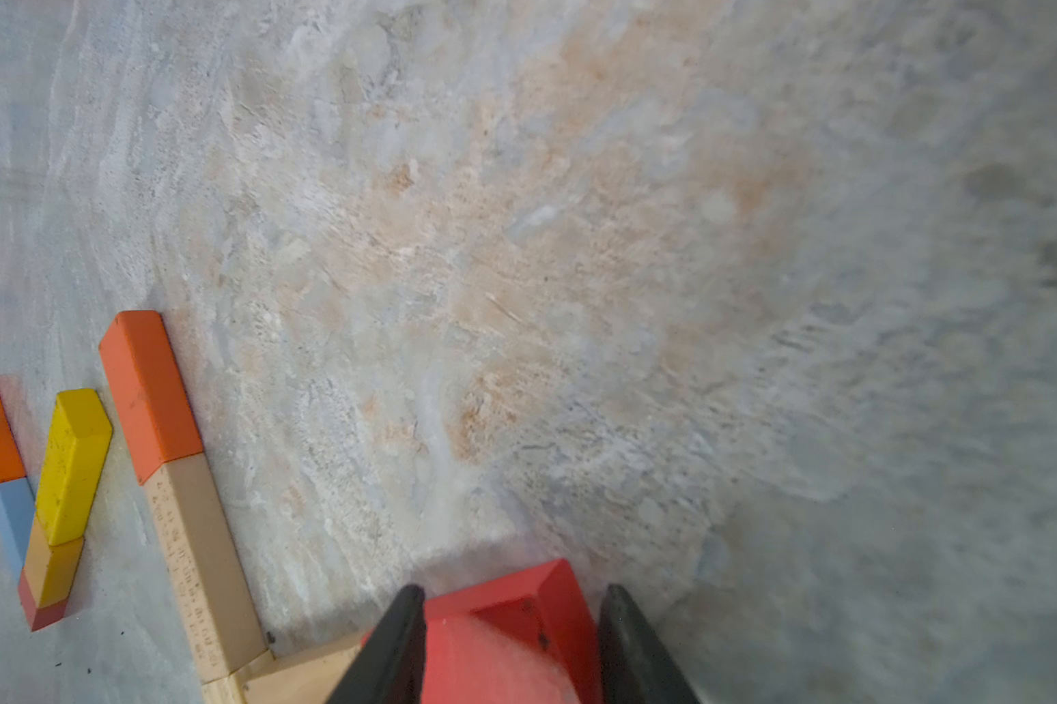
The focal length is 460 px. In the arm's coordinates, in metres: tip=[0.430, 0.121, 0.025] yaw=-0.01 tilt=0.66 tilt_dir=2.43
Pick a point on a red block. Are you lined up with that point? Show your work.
Red block: at (500, 656)
Spot straight below the gripper: (519, 611)
Error right in the image: about -0.004 m
Error up in the image: about -0.009 m
Image right, in the arm's axes = (cos(yaw), sin(yaw)) = (cos(-0.01), sin(-0.01)) = (1.000, -0.010)
Image up, in the arm's axes = (-sin(yaw), cos(yaw)) = (0.010, 1.000)
Move = error right * image right + error up * image up = -0.004 * (1.000, -0.010) + (-0.009) * (0.010, 1.000) = (-0.004, -0.009) m
Goal = tip + move = (0.430, 0.121) + (-0.004, -0.009) = (0.426, 0.112) m
Length of the move = sqrt((-0.004)^2 + (-0.009)^2) = 0.010 m
Lined up (within 0.02 m)? 0.010 < 0.02, so yes
